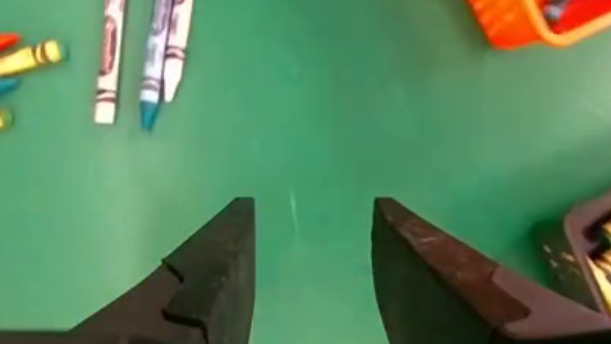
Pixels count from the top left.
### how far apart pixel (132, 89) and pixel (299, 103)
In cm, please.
about 7.9 centimetres

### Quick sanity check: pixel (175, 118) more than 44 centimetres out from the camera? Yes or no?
no

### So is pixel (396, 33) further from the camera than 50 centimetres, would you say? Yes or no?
no

